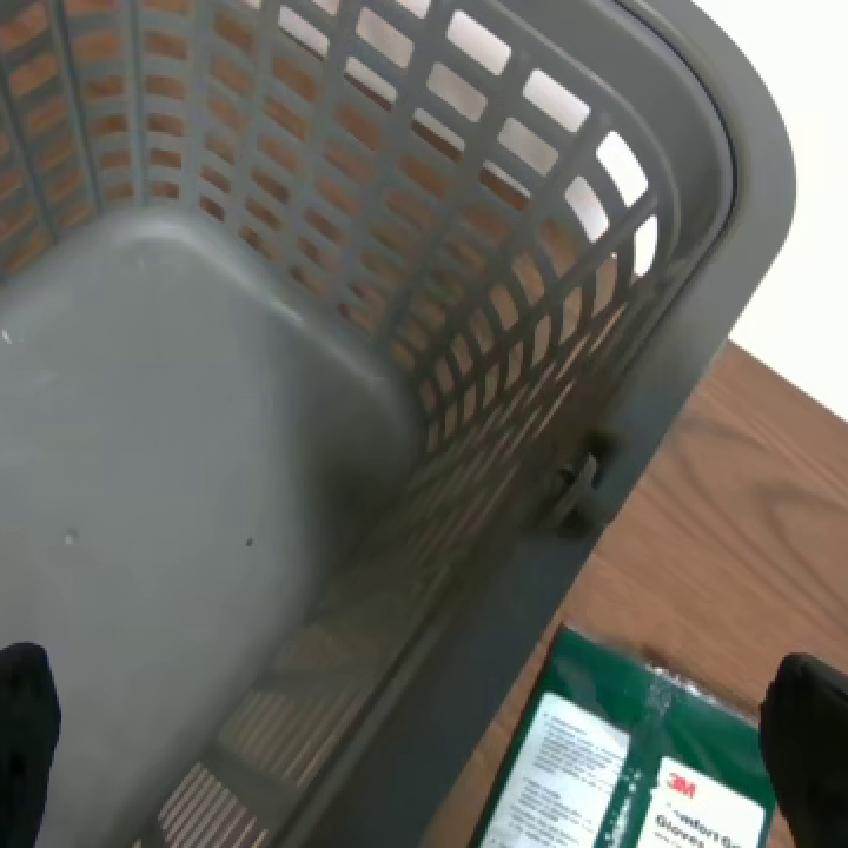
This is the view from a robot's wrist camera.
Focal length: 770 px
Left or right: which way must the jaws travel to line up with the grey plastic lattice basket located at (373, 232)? Left
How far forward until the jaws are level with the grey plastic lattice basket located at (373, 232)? 0.320 m
